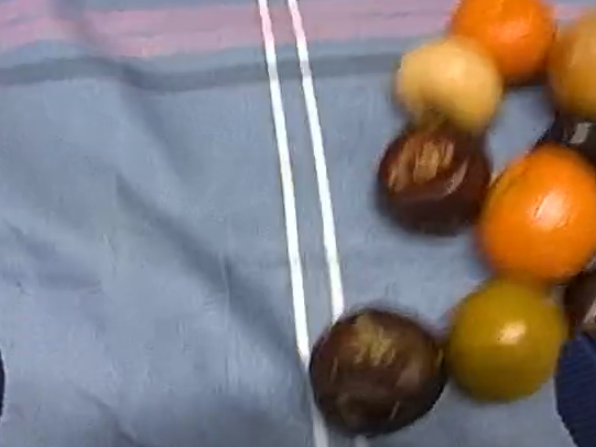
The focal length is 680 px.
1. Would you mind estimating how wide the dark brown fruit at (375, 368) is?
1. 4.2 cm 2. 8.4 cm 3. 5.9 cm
1. 4.2 cm
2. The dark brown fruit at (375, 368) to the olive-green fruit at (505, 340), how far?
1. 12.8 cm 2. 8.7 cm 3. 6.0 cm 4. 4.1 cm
4. 4.1 cm
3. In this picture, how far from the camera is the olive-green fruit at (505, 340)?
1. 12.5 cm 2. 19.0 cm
2. 19.0 cm
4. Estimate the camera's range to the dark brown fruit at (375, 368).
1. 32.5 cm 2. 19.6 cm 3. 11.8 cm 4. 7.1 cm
2. 19.6 cm
